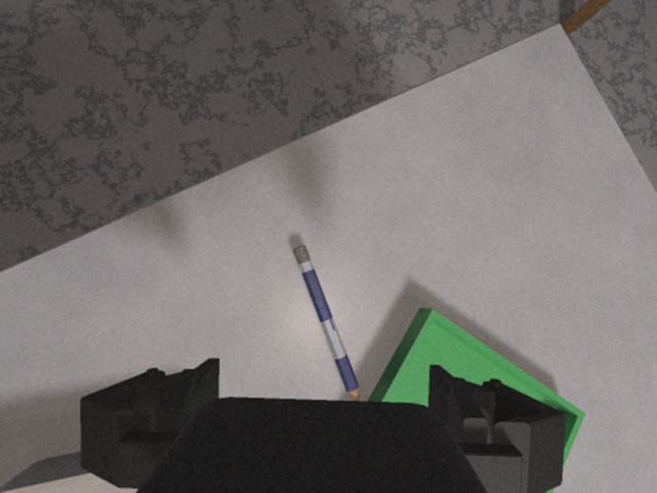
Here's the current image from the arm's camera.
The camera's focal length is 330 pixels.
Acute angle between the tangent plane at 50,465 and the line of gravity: 0 degrees
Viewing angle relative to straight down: 12 degrees
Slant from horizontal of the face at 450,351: 0 degrees
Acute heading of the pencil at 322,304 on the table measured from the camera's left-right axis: 69 degrees
